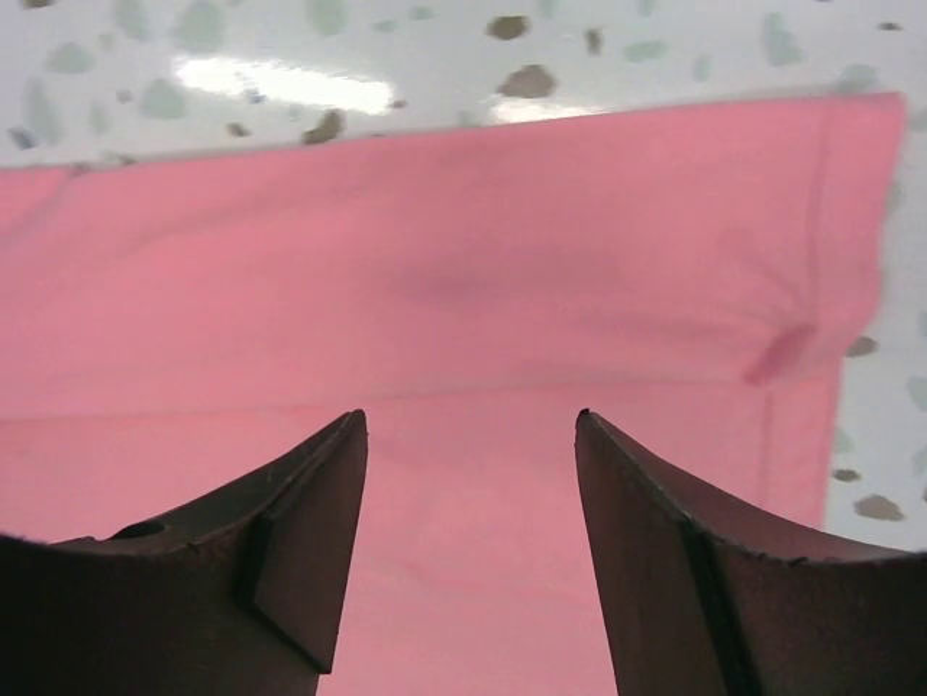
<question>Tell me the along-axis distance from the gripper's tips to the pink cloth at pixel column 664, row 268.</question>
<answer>About 90 millimetres.</answer>
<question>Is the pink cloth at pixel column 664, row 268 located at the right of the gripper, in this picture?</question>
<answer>Yes.</answer>
